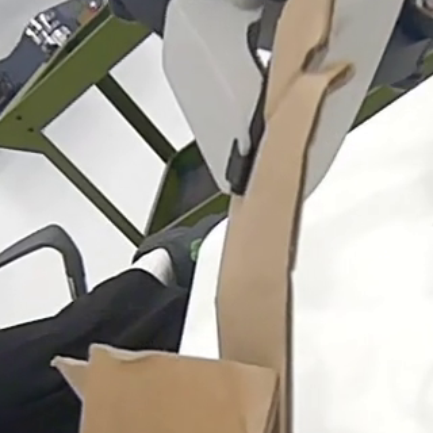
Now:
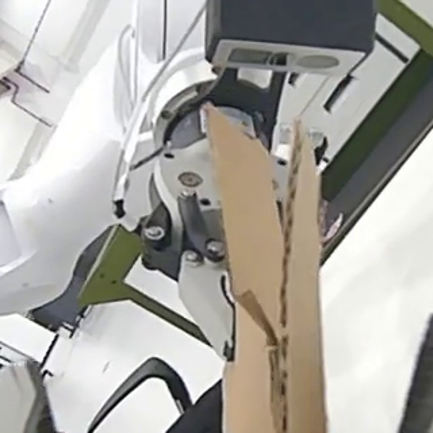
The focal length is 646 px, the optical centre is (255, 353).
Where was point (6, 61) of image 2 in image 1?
out of view
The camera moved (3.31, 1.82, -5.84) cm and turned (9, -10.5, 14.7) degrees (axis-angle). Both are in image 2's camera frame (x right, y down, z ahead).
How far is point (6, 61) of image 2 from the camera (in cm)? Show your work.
Same point in image 1: out of view, so can't triangulate
Estimated depth ≈ 547.3 cm
